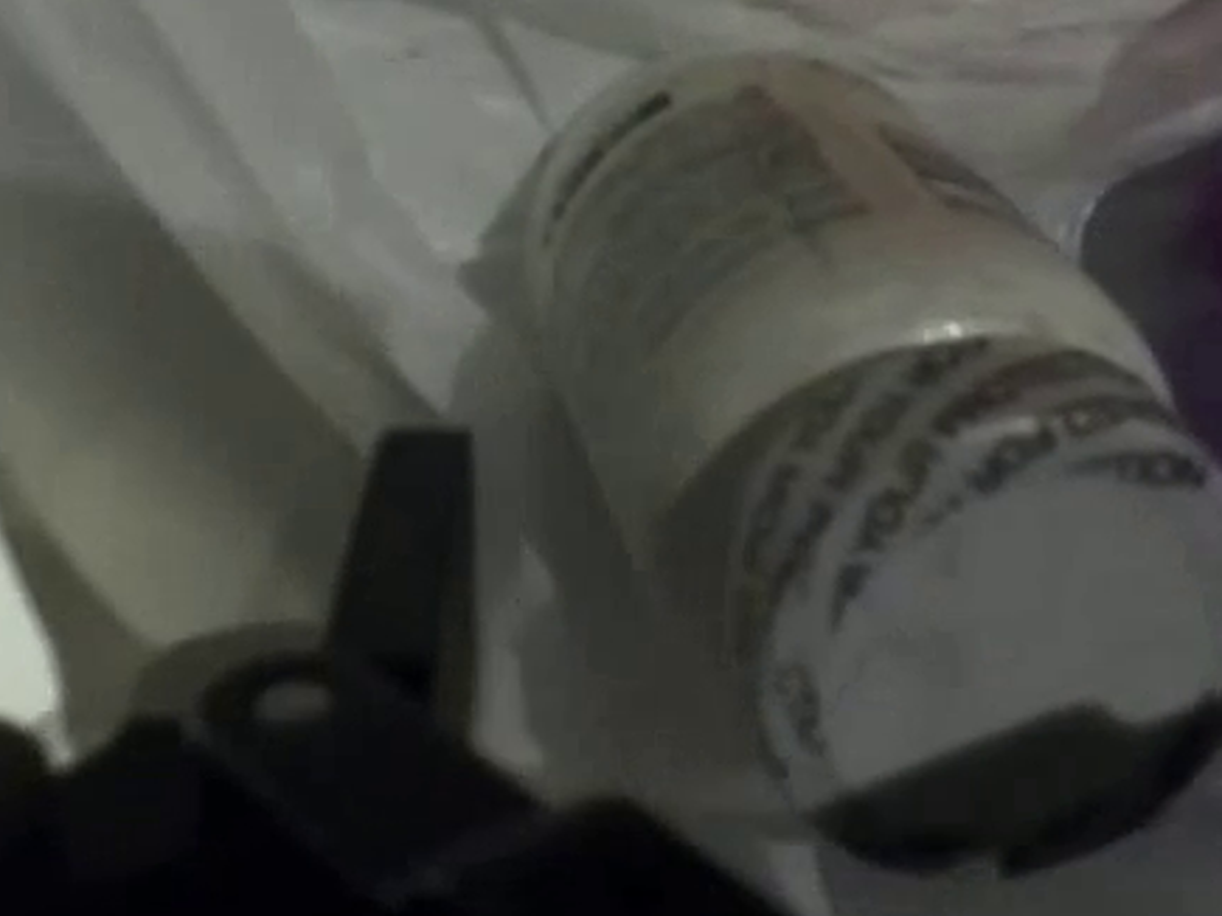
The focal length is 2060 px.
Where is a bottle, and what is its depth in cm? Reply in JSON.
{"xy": [939, 529], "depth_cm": 14.4}
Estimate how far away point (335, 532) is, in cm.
22.8
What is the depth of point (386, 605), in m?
0.129
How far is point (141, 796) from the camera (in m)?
0.115
